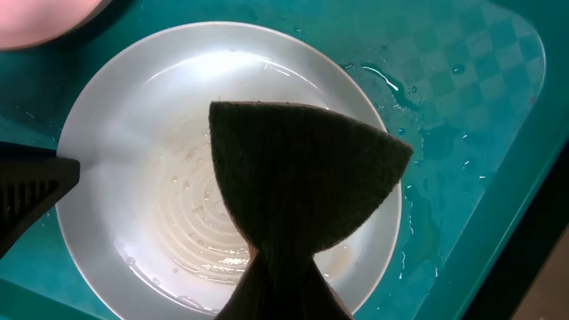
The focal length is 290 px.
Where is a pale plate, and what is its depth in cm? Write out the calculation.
Location: (161, 125)
Endpoints: (82, 274), (296, 40)
Span in the image = √((296 - 82)² + (274 - 40)²) = 317 px
Real span ≈ 18.0 cm
Distance = focal length × real span / span in the image = 290 × 18.0 / 317 = 16.5 cm
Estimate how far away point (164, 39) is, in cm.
14.9
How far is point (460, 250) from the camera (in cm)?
16.8
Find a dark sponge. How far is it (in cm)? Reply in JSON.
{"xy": [302, 188], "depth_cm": 7.2}
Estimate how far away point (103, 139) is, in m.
0.166
